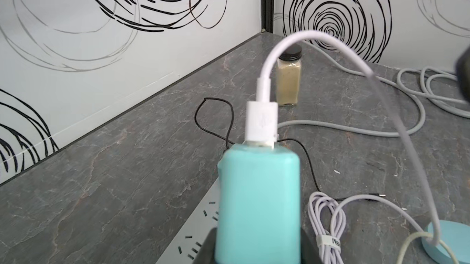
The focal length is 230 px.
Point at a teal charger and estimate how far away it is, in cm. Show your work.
Pixel: (258, 245)
Edges: (218, 225), (299, 225)
Span in the image = 299 - 218 = 81 px
True span ≈ 2.5 cm
Distance from the camera = focal length * true span / span in the image = 230 * 2.5 / 81 = 7.1 cm
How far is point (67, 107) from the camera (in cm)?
41.6
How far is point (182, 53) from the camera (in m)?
0.562
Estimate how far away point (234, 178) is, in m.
0.073
